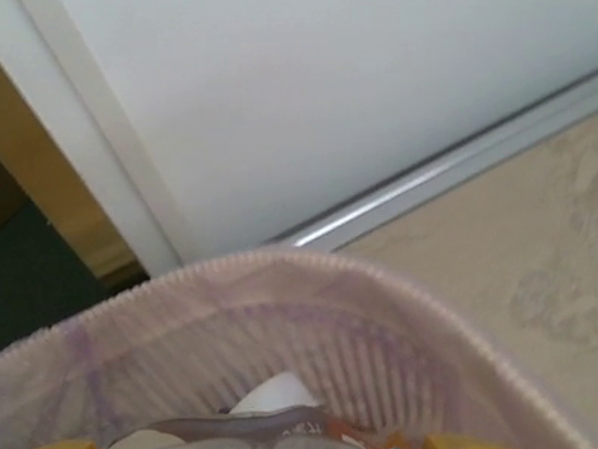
the depth at the spot at (463, 3)?
(A) 101 cm
(B) 58 cm
B
Length of the straight line joining the spot at (239, 270) and the spot at (431, 210)?
(A) 29 cm
(B) 59 cm
(C) 41 cm
C
Does the camera see the spot at (151, 273) from a shorter distance than the spot at (283, 267)?
(A) No
(B) Yes
A
The spot at (239, 270) vs the spot at (431, 210): is the first one farther from the camera?
(A) No
(B) Yes
A
The spot at (50, 184) further away than the spot at (260, 268)?
(A) Yes
(B) No
A
Between the spot at (283, 267) and the spot at (50, 184), how far is it?
(A) 58 cm
(B) 39 cm
(C) 85 cm
B
